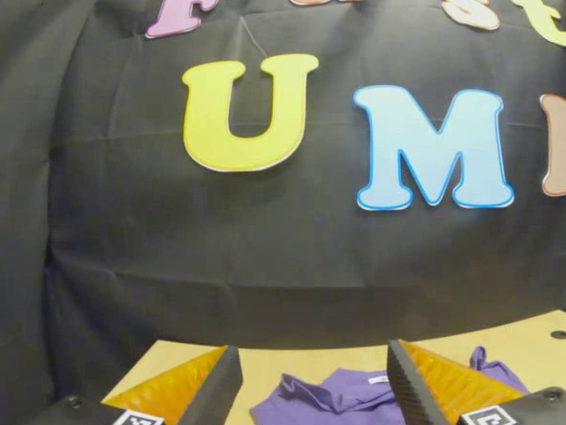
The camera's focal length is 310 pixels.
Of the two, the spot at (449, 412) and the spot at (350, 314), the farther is the spot at (350, 314).
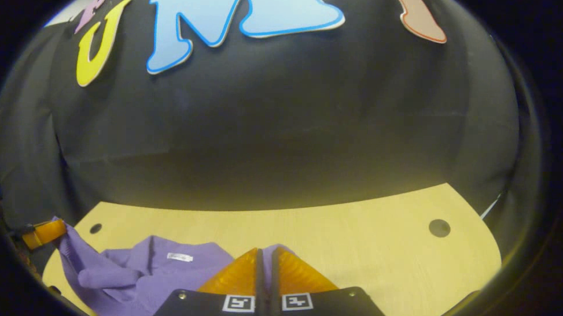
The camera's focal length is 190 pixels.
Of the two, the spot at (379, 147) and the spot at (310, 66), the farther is the spot at (379, 147).
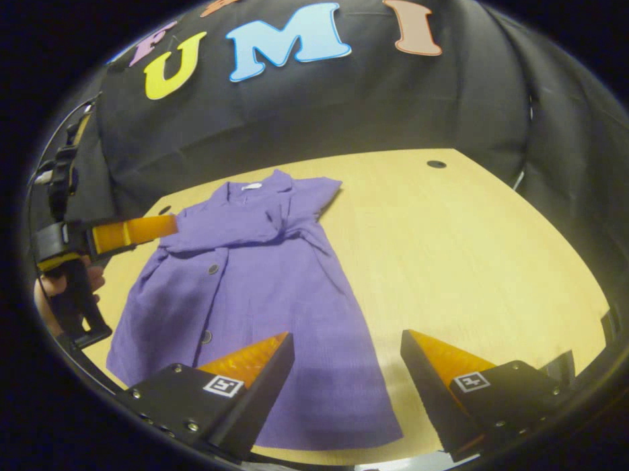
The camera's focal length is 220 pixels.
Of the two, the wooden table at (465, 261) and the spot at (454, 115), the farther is the spot at (454, 115).
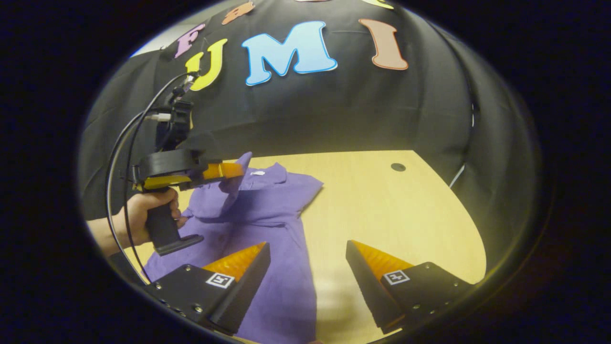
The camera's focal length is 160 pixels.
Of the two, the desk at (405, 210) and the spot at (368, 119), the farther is the spot at (368, 119).
